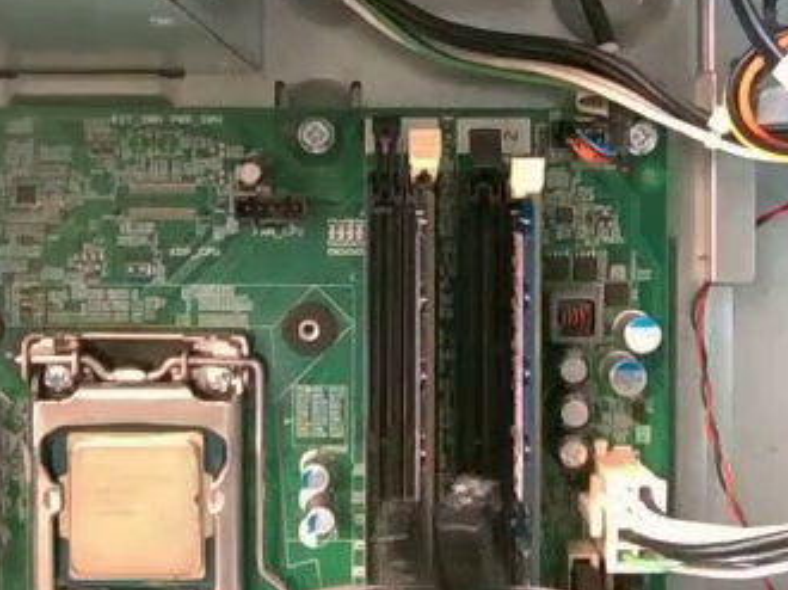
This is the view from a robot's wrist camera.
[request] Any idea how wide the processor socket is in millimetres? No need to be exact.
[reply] That'd be about 31 mm.
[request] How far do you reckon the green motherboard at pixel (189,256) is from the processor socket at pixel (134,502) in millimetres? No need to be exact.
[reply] 54 mm or so.
